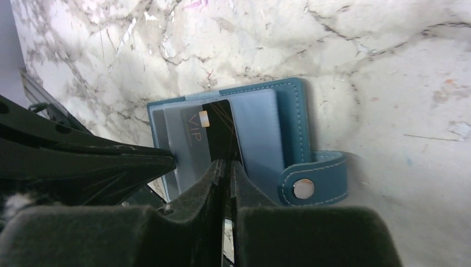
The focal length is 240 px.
To center on the card holder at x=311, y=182, the arm must translate right.
